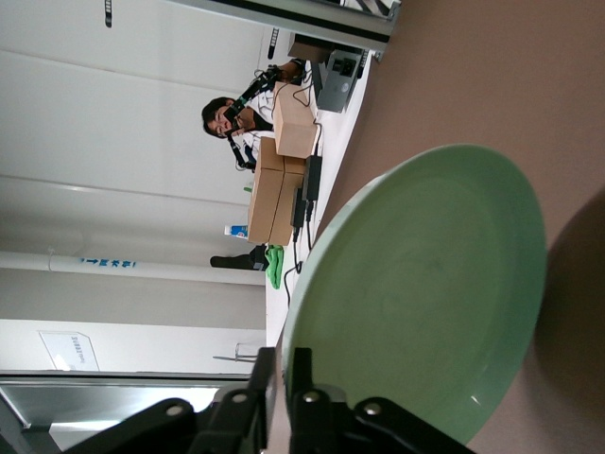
Question: Is a green plate visible?
Answer: yes

